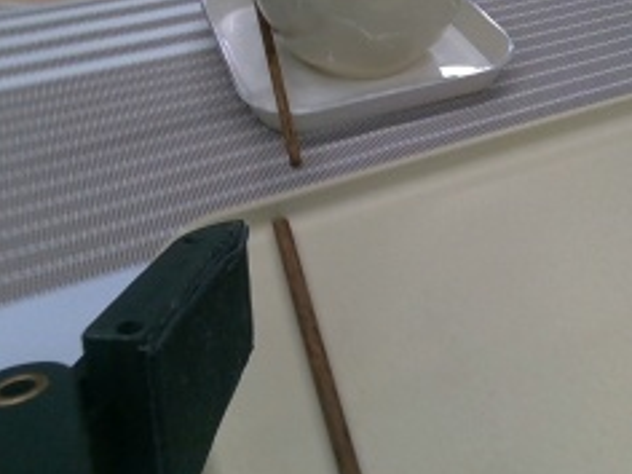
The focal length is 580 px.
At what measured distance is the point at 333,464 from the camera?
179mm

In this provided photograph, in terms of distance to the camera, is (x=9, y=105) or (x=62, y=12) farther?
(x=62, y=12)

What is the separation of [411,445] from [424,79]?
0.201 metres

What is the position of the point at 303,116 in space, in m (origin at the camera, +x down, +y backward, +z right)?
(-0.058, -0.280, -0.005)

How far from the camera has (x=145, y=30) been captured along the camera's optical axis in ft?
1.201

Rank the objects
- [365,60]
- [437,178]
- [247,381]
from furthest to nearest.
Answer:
[365,60], [437,178], [247,381]

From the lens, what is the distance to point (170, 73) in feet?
1.092

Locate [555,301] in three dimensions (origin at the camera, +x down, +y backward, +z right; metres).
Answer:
(0.024, -0.211, 0.091)

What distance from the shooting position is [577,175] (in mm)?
254

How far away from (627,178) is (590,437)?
13.0cm

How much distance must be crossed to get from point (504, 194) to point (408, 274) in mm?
63

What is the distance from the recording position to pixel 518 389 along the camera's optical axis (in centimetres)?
18.9

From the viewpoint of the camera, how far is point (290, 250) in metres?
0.231

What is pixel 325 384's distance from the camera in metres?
0.193

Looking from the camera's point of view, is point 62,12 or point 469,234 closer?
point 469,234

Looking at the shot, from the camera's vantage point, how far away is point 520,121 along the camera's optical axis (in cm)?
28.6

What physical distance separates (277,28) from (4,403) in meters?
0.260

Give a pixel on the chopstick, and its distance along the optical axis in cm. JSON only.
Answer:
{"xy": [322, 376], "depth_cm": 19.5}
